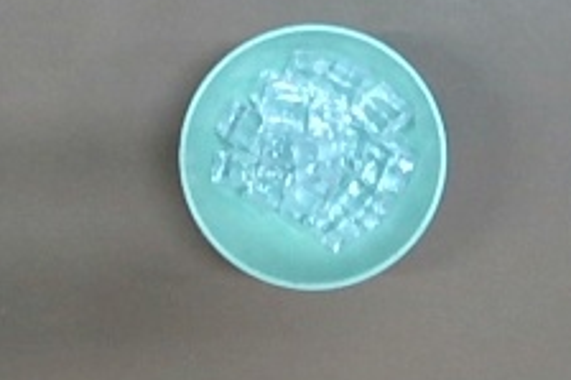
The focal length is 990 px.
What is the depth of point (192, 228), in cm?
55.6
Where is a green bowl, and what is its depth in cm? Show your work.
Pixel: (268, 248)
Opposite edges: (179, 158), (444, 158)
Apparent size = 444 - 179 = 265 px
Real size ~ 13.6 cm
Depth = focal length * real size / apparent size = 990 * 13.6 / 265 = 50.8 cm
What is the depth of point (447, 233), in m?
0.554
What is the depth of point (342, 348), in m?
0.562
